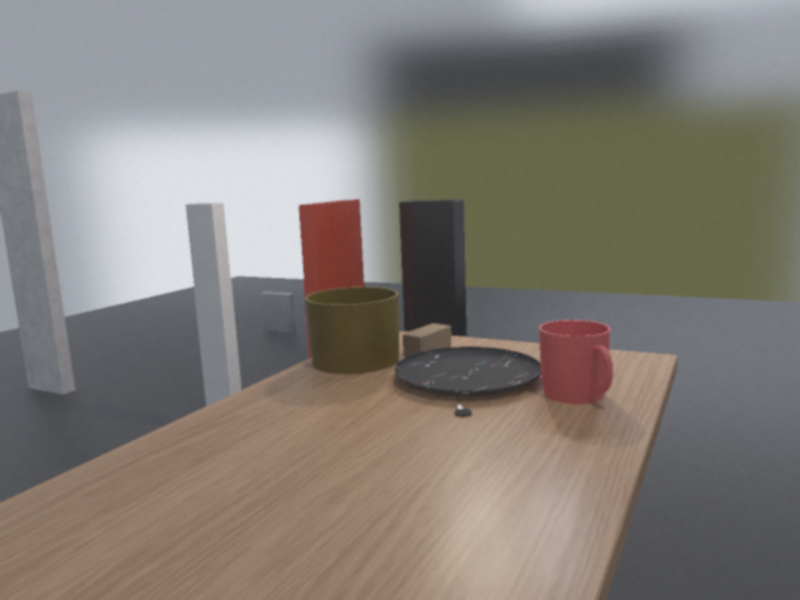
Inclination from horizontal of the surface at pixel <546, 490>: 0°
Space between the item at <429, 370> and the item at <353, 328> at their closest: 2.6 cm
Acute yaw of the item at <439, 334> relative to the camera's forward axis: 40°
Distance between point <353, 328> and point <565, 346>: 35.0 cm
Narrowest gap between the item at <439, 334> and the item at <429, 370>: 1.0 cm
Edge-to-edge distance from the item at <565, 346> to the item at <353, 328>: 26.4 cm
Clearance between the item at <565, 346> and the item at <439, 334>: 24.7 cm
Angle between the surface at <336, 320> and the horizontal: 89°
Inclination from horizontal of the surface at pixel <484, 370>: 0°
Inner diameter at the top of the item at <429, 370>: 23.2 cm
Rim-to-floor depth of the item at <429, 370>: 1.5 cm
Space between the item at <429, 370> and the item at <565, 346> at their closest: 1.2 cm
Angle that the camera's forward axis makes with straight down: 79°
